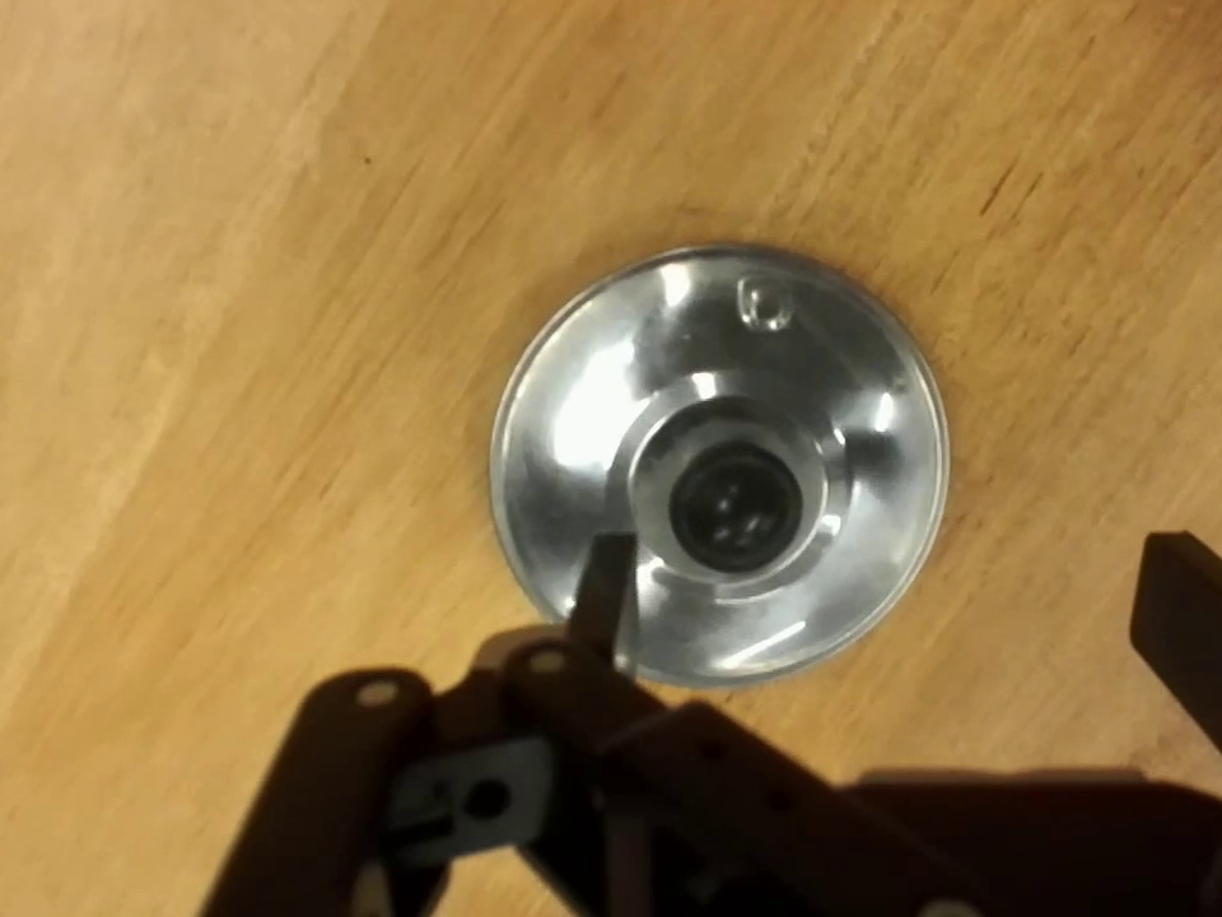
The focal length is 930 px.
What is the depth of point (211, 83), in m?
0.170
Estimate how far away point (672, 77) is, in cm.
17.8
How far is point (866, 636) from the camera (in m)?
0.216
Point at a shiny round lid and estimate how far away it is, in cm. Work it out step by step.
Pixel: (721, 415)
Edges: (532, 344), (910, 580)
Size in pixels = √((910 − 532)² + (580 − 344)²) = 446 px
True size ≈ 9.4 cm
Depth = focal length × true size / size in pixels = 930 × 9.4 / 446 = 19.6 cm
